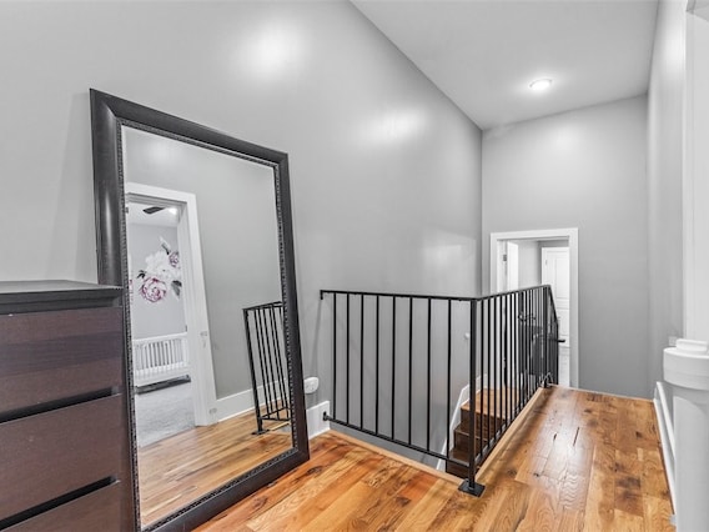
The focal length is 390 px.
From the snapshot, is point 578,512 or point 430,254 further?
point 430,254

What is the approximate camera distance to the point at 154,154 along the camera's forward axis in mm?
1444

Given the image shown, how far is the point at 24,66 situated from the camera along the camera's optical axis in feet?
3.82

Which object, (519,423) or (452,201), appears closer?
(519,423)

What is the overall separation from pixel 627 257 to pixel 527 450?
2.68 m

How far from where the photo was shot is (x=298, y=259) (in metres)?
2.10

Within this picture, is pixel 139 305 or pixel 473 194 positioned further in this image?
pixel 473 194

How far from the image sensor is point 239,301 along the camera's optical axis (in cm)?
171

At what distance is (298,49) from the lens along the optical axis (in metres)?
2.13

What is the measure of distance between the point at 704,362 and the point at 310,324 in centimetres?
173

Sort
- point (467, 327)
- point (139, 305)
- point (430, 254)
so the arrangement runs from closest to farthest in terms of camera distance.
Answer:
1. point (139, 305)
2. point (430, 254)
3. point (467, 327)

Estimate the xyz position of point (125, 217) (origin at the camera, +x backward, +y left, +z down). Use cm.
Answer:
(-133, 79, -16)

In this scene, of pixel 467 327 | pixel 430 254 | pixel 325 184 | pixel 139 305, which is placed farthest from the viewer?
pixel 467 327

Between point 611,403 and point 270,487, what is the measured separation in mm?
2562

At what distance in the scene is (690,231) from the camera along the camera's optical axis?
1263mm

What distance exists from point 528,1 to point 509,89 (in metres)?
1.22

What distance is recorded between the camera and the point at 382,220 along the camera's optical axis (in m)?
2.81

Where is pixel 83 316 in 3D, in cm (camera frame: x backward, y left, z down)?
(-87, 61, 11)

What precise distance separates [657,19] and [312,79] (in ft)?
7.68

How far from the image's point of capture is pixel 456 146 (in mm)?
4013

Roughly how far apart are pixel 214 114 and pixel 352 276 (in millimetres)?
1243

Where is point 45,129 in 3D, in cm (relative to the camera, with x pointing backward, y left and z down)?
(-119, 95, -42)

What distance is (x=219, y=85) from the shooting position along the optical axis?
1713mm
